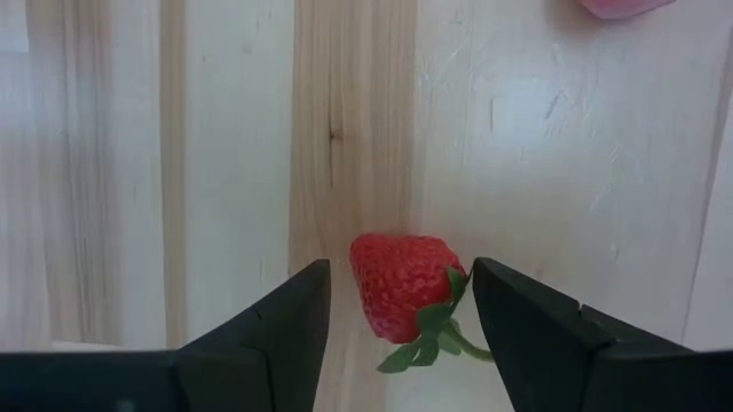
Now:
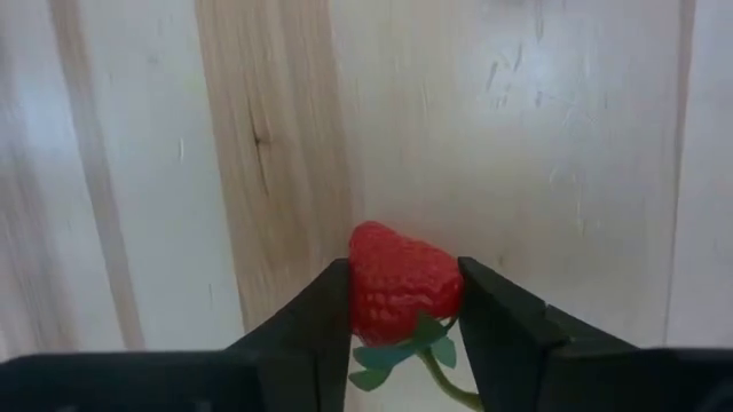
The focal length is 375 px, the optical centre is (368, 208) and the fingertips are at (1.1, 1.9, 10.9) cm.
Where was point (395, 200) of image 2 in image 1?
[451, 207]
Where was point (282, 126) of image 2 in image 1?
[356, 126]
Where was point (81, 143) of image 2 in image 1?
[163, 115]
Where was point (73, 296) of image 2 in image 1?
[125, 261]
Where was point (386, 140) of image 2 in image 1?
[451, 151]
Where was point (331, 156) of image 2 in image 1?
[398, 159]
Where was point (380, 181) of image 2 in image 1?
[440, 188]
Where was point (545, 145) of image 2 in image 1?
[592, 174]
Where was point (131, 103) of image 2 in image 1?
[218, 85]
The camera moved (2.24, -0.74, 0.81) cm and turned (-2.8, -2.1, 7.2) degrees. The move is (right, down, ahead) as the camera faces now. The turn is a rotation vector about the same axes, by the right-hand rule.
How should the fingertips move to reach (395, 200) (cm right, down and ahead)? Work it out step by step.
Match in image 1: (451, 207)
Lens distortion: small
Corrected for the turn = (451, 207) rotated by (2.8, 2.1, -7.2) degrees = (464, 177)
Parallax in x = 464 - 395 = 69 px
Pixels from centre = 464 - 368 = 96 px
Depth = (focal length · move right - pixels from centre · move ahead) / parallax = (375 · 2.24 - 96 · 0.81) / 69 = (840 - 77.76) / 69 = 762.24 / 69 = 11.0 cm
Right of the camera = (x - centre x) · depth / focal length = (395 - 368) · 11.0 / 375 = 0.8 cm
Down from the camera = (y - centre y) · depth / focal length = (200 - 208) · 11.0 / 375 = -0.2 cm
Offset = (right, down, depth) - fingertips = (0.8, -0.2, 11.0) - (1.1, 1.9, 10.9) = (-0.3, -2.1, 0.1) cm
Between the fingers? no
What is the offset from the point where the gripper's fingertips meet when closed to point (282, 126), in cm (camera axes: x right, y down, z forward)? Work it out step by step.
Match in image 1: (356, 126)
Lens distortion: small
Corrected for the turn = (356, 126) rotated by (2.8, 2.1, -7.2) degrees = (358, 108)
Parallax in x = 358 - 282 = 76 px
Pixels from centre = 358 - 368 = -10 px
Depth = (focal length · move right - pixels from centre · move ahead) / parallax = (375 · 2.24 - (-10) · 0.81) / 76 = (840 - (-8.1)) / 76 = 848.1 / 76 = 11.2 cm
Right of the camera = (x - centre x) · depth / focal length = (282 - 368) · 11.2 / 375 = -2.6 cm
Down from the camera = (y - centre y) · depth / focal length = (126 - 208) · 11.2 / 375 = -2.4 cm
Offset = (right, down, depth) - fingertips = (-2.6, -2.4, 11.2) - (1.1, 1.9, 10.9) = (-3.7, -4.3, 0.3) cm
Between the fingers? no
